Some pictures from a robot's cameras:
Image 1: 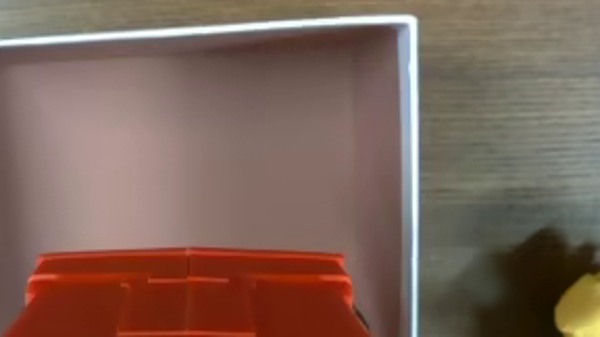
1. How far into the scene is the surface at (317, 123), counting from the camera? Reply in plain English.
The depth is 28.7 centimeters.
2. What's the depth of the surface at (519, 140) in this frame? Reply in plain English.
29.8 centimeters or so.
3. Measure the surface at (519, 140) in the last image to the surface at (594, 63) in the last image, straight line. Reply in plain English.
Looks like 4.1 centimeters.
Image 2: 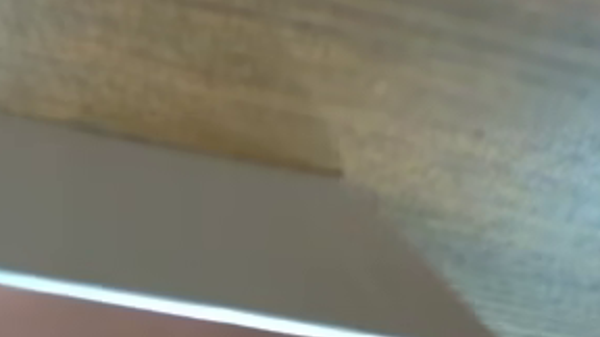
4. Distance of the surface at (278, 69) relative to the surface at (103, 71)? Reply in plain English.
About 4.2 centimeters.
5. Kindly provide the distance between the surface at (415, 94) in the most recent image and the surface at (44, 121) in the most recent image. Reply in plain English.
Somewhere around 9.2 centimeters.
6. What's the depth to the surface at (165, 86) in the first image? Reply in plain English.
It's 27.9 centimeters away.
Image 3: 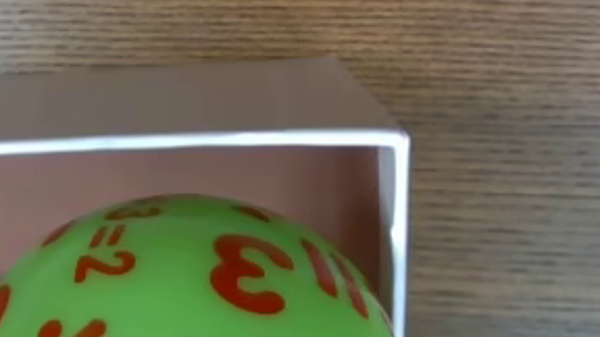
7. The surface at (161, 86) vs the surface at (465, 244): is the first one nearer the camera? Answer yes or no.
Yes.
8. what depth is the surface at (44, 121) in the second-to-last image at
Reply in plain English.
Estimated at 16.0 centimeters.
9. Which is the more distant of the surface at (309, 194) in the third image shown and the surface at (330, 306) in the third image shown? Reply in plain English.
The surface at (309, 194) in the third image shown is the farther one.
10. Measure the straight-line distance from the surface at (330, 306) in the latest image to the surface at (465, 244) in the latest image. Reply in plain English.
It comes to 12.2 centimeters.
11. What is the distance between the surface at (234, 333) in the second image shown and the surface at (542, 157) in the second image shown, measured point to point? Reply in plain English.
Close to 9.3 centimeters.
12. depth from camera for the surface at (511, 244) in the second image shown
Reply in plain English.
It's 19.0 centimeters away.
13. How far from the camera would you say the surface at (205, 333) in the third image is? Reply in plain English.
I'd estimate 6.9 centimeters.
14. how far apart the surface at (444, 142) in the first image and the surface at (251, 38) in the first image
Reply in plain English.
roughly 10.9 centimeters
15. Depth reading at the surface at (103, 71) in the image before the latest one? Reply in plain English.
16.0 centimeters or so.
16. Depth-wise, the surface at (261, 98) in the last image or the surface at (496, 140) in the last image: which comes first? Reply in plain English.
The closer one is the surface at (261, 98) in the last image.
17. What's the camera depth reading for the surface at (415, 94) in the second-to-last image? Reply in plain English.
It's roughly 17.6 centimeters from the lens.
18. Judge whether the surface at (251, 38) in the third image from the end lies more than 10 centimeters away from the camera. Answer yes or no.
Yes.
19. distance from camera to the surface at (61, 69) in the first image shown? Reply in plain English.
27.3 centimeters, roughly.
